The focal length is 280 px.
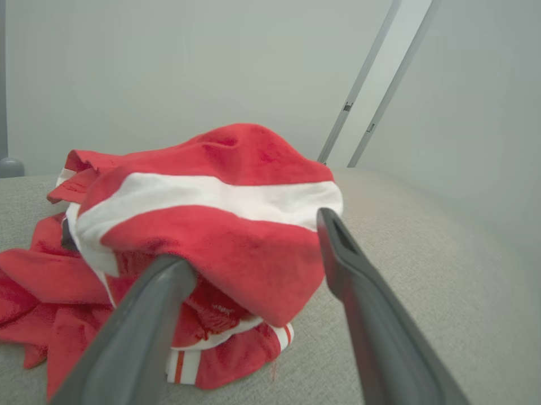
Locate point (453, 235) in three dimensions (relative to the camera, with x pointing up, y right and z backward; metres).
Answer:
(-0.062, 0.346, -0.521)

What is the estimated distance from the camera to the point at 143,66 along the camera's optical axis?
1.799 ft

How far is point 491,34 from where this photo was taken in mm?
715

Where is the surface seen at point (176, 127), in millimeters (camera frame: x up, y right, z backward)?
(189, -237, -683)

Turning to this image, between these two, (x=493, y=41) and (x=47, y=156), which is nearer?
(x=47, y=156)

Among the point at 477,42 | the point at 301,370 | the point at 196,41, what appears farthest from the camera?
the point at 477,42

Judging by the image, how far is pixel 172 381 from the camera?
154 millimetres

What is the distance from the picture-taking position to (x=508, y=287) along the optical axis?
1.385 feet

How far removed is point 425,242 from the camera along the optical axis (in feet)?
1.432

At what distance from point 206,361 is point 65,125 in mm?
559

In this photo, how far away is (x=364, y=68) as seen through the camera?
3.446 ft

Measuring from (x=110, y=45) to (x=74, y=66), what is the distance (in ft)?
0.244

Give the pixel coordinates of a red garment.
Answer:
(210, 225)

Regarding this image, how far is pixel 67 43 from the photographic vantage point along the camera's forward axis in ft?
1.457

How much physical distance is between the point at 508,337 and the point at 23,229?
1.656 ft

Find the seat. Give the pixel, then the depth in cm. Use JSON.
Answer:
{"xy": [413, 252], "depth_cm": 39.4}

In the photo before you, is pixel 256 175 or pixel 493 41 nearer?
pixel 256 175

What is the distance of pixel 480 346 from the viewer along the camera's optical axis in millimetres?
276

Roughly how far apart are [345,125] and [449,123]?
1.442 ft
